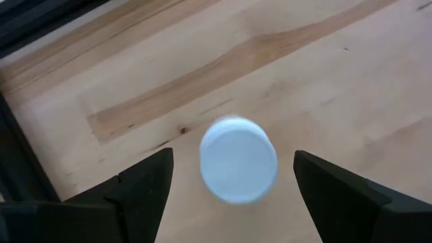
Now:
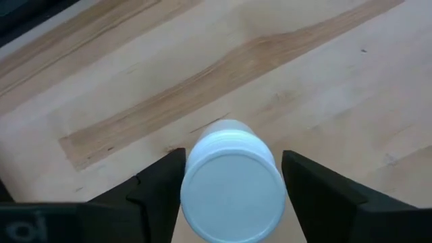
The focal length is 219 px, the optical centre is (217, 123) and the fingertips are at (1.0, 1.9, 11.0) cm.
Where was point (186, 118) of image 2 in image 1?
[197, 101]
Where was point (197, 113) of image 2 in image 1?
[207, 97]
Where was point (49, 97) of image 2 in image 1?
[80, 80]
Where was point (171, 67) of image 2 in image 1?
[186, 57]
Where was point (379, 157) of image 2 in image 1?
[358, 139]
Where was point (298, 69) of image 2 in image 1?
[291, 63]
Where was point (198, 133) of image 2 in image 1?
[207, 114]
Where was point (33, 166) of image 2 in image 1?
[62, 140]
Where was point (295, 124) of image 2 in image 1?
[288, 109]
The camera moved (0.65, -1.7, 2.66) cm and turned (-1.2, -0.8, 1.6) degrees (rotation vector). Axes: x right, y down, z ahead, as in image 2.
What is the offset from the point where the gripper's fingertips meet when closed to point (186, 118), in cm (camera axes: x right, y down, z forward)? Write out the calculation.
Same point in image 1: (197, 101)
Lens distortion: small
Corrected for the turn = (197, 101) rotated by (1.2, 0.8, -1.6) degrees = (199, 97)
Disparity in y = 97 - 118 = -21 px
Pixels from centre = 97 - 123 = -26 px
Depth = (focal length × move down - pixels from centre × move ahead) / disparity = (219 × (-1.7) - (-26) × 2.66) / (-21) = (-372.3 - (-69.16)) / (-21) = -303.14 / (-21) = 14.4 cm
Right of the camera = (x - centre x) × depth / focal length = (186 - 217) × 14.4 / 219 = -2.0 cm
Down from the camera = (y - centre y) × depth / focal length = (118 - 123) × 14.4 / 219 = -0.3 cm
From the fingertips = (right, down, depth) - fingertips = (-2.0, -0.3, 14.4) - (1.0, 1.9, 11.0) = (-3.0, -2.2, 3.4) cm
Between the fingers? no
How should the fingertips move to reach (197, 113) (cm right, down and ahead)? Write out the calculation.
Same point in image 1: (207, 97)
Lens distortion: small
Corrected for the turn = (207, 97) rotated by (1.2, 0.8, -1.6) degrees = (209, 93)
Disparity in y = 93 - 113 = -20 px
Pixels from centre = 93 - 123 = -30 px
Depth = (focal length × move down - pixels from centre × move ahead) / disparity = (219 × (-1.7) - (-30) × 2.66) / (-20) = (-372.3 - (-79.8)) / (-20) = -292.5 / (-20) = 14.6 cm
Right of the camera = (x - centre x) × depth / focal length = (197 - 217) × 14.6 / 219 = -1.3 cm
Down from the camera = (y - centre y) × depth / focal length = (113 - 123) × 14.6 / 219 = -0.7 cm
From the fingertips = (right, down, depth) - fingertips = (-1.3, -0.7, 14.6) - (1.0, 1.9, 11.0) = (-2.3, -2.6, 3.6) cm
Between the fingers? no
